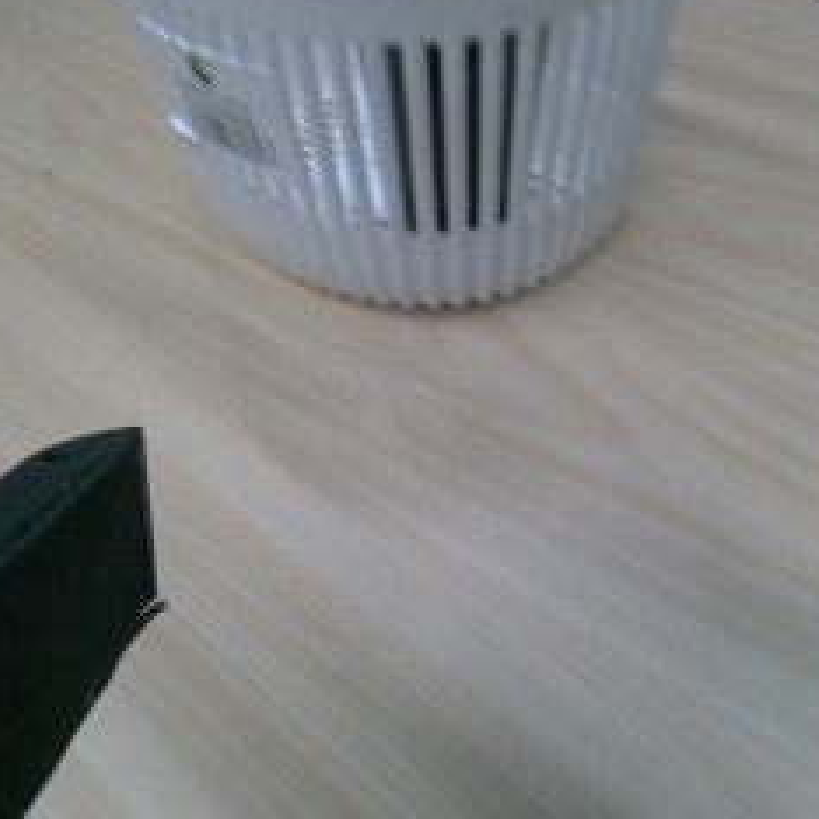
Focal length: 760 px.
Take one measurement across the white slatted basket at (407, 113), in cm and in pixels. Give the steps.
Real span ≈ 12.1 cm
Edges: (190, 143), (638, 143)
Span in the image = 638 - 190 = 448 px
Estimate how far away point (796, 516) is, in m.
0.176
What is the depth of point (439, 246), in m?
0.198
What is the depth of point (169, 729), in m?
0.154
